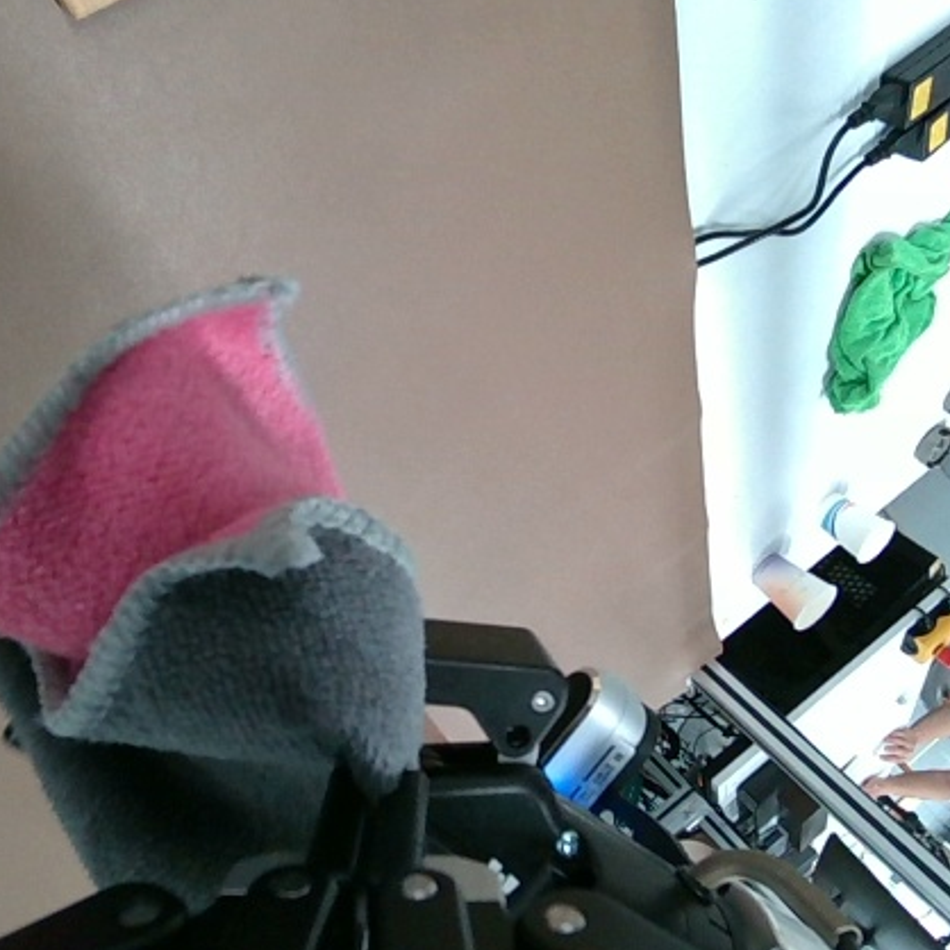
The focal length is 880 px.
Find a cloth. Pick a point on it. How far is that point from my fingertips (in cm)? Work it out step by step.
Where the fingertips would meet: at (376, 851), depth ≈ 16.4 cm
Cloth: at (189, 621), depth ≈ 13.9 cm
Forward = object depth − fingertip depth = 13.9 − 16.4 = -2.5 cm
Right of the fingertips ≈ -2.8 cm
Down from the fingertips ≈ -4.6 cm
Total distance = √(forward² + right² + down²) = √((-2.5)² + (-2.8)² + (-4.6)²) = 5.9 cm
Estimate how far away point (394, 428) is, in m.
0.639
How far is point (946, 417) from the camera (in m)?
1.216
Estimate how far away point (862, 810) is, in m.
0.963
